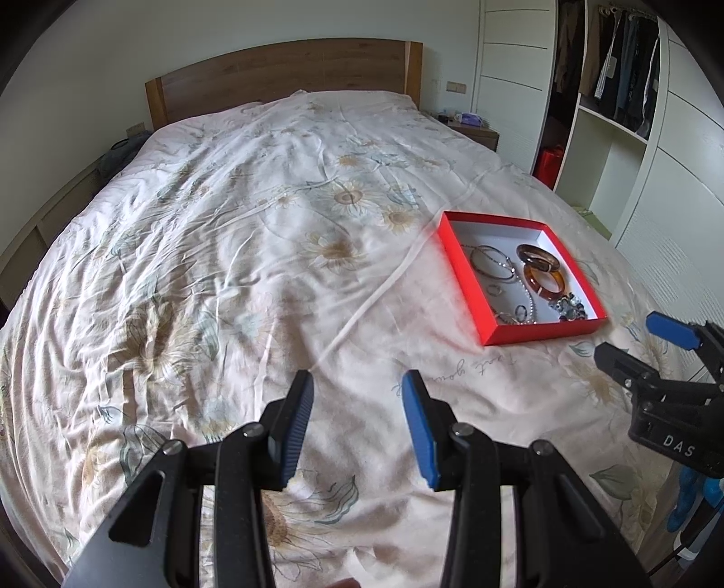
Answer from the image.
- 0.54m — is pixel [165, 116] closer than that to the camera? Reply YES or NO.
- NO
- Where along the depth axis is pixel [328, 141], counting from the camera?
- around 0.74m
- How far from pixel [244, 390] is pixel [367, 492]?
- around 0.15m
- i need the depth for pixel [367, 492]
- around 0.18m
